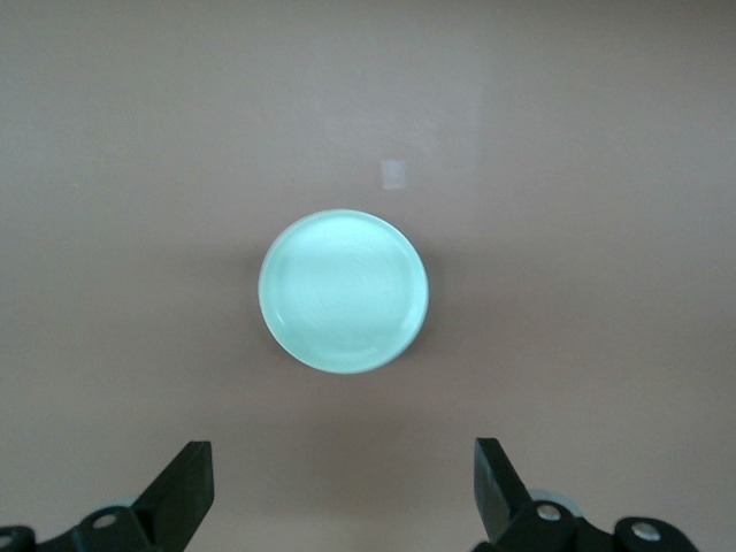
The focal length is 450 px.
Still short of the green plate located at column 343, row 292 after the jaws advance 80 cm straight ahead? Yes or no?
No.

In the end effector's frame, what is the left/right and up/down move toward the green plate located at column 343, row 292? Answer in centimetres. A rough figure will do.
2 left, 2 up

